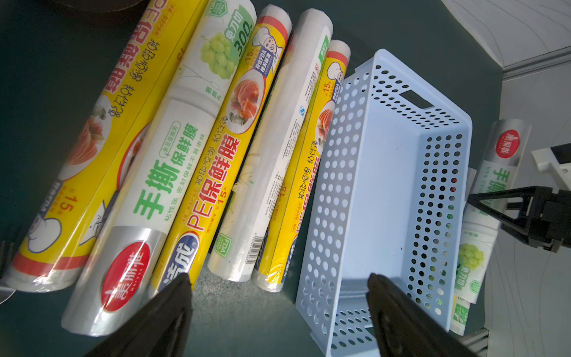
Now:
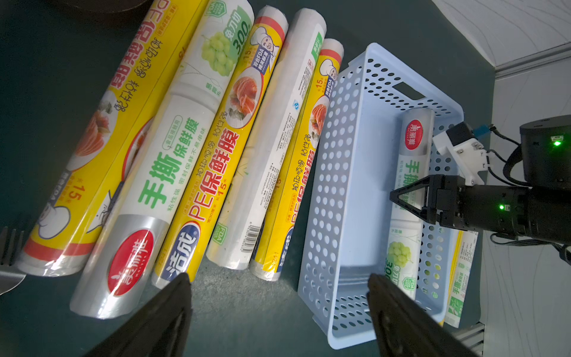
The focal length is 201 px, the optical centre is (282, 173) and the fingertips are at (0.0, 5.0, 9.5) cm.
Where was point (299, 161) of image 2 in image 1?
[305, 169]
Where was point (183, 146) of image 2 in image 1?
[181, 154]
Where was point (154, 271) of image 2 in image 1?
[150, 284]
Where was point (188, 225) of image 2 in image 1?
[186, 236]
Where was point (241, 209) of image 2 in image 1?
[244, 219]
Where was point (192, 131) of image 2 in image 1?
[190, 137]
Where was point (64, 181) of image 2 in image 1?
[55, 191]
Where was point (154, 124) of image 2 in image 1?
[151, 130]
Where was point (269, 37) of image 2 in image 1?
[272, 38]
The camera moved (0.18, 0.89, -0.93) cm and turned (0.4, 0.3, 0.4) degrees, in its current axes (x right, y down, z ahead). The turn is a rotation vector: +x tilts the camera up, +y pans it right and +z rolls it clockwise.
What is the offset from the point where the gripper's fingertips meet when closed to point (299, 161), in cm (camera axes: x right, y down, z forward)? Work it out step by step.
Match in image 1: (305, 169)
Lens distortion: small
With the camera's turn undone = (305, 169) rotated by (-0.4, -0.3, -0.4) degrees = (304, 170)
Disparity in y = 170 - 161 = 9 px, too small to triangulate
Estimated depth ≈ 25.4 cm
Right of the camera = (x - centre x) · depth / focal length = (299 - 282) · 25.4 / 201 = 2.1 cm
Down from the camera = (y - centre y) · depth / focal length = (161 - 173) · 25.4 / 201 = -1.5 cm
Offset = (right, down, depth) - fingertips = (2.1, -1.5, 25.4) - (0.0, 5.0, 9.5) = (2.1, -6.5, 15.9) cm
Between the fingers? no
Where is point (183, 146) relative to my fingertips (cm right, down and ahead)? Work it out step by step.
Match in image 1: (181, 154)
Lens distortion: small, but non-square pixels can throw off triangulation
Estimated depth ≈ 18.4 cm
Right of the camera ≈ -9.0 cm
Down from the camera ≈ -2.3 cm
Offset = (right, down, depth) - fingertips = (-9.0, -2.3, 18.4) - (0.0, 5.0, 9.5) = (-9.0, -7.3, 8.9) cm
Between the fingers? no
